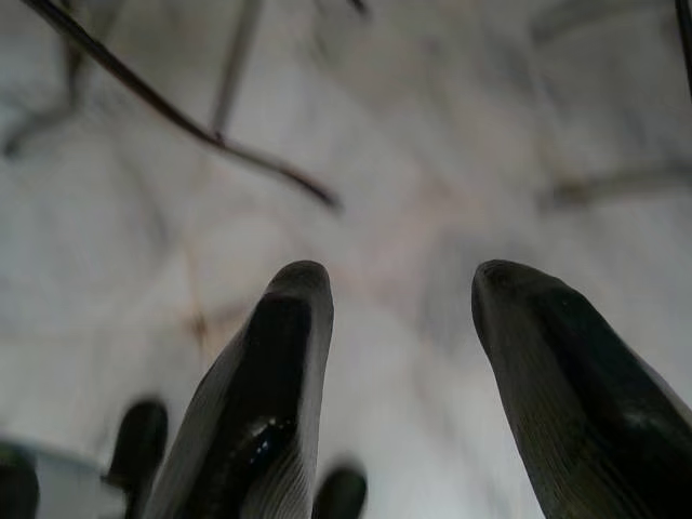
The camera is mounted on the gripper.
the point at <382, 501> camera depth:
616 millimeters
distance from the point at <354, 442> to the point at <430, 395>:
136 millimeters
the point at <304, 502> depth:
67 millimeters
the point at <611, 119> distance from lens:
860 millimeters
